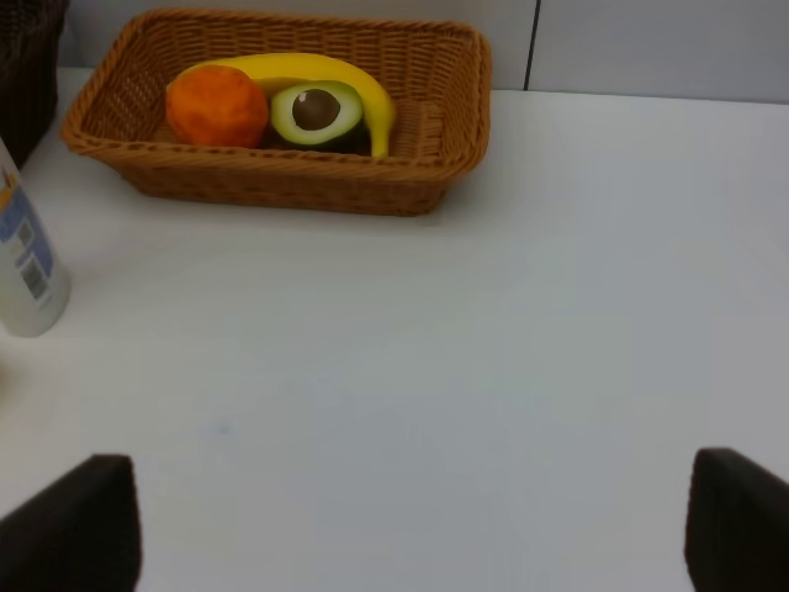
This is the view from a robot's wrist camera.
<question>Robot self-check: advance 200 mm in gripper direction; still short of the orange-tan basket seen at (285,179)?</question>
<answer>yep</answer>
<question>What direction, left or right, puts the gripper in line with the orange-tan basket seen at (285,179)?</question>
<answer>left</answer>
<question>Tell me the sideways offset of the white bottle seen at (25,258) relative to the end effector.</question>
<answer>22.3 cm to the left</answer>
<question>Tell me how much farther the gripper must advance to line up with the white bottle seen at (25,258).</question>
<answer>about 32.7 cm</answer>
